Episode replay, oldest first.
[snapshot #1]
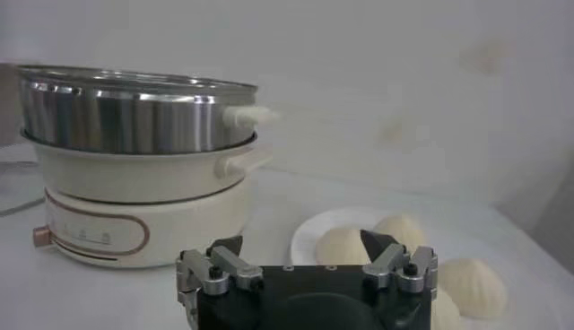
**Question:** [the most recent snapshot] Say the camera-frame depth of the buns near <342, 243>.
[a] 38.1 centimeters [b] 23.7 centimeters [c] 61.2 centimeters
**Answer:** [a]

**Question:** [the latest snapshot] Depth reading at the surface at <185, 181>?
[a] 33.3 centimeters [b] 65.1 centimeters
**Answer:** [a]

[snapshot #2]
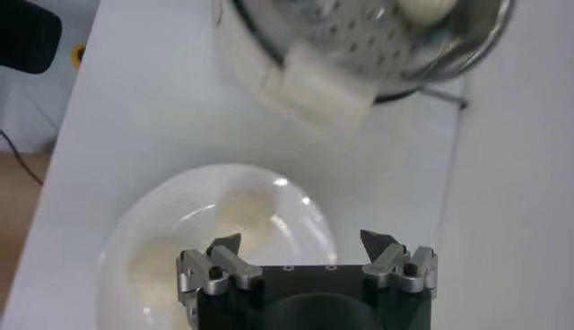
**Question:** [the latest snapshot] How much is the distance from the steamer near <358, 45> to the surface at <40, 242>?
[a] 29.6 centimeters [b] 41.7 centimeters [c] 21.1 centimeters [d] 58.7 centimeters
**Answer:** [b]

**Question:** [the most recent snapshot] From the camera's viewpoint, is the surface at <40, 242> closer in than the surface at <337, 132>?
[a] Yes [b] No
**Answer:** [a]

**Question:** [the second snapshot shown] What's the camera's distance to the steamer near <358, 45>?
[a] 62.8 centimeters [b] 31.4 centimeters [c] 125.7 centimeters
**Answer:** [b]

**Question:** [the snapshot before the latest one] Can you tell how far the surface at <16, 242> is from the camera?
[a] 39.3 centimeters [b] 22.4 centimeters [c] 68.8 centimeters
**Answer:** [a]

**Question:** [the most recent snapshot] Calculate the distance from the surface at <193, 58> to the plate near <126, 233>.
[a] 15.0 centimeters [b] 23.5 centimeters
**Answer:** [b]

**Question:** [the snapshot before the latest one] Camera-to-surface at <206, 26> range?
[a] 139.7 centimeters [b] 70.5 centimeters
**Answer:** [b]

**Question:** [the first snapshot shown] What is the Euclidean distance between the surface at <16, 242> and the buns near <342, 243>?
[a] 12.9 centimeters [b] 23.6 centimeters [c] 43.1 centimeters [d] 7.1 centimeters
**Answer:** [c]

